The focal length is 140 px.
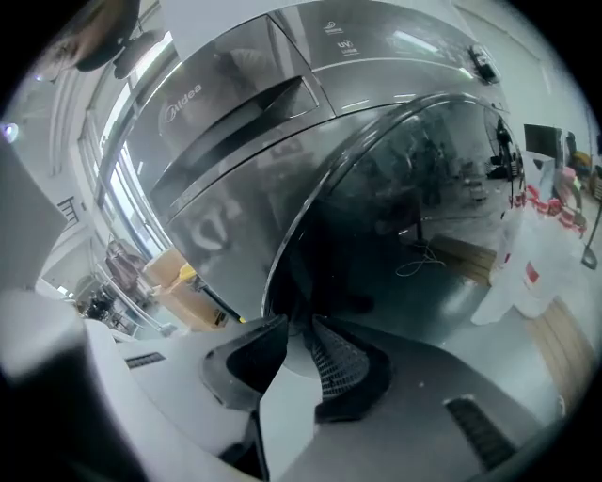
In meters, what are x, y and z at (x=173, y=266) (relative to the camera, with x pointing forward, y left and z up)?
(0.860, 0.985, -0.181)

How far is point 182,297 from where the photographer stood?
72.4 centimetres

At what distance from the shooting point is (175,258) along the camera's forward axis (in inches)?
35.35

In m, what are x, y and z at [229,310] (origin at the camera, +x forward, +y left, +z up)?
(0.850, 0.489, -0.453)

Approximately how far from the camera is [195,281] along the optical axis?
62.4 cm

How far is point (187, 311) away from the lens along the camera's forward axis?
2.451 feet

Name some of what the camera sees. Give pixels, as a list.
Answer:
- dark glass door [423,216]

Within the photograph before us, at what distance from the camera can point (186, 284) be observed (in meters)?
0.65

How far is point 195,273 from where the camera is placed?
0.60 m

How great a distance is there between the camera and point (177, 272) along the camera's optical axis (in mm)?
875

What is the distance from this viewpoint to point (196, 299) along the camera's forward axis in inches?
31.20
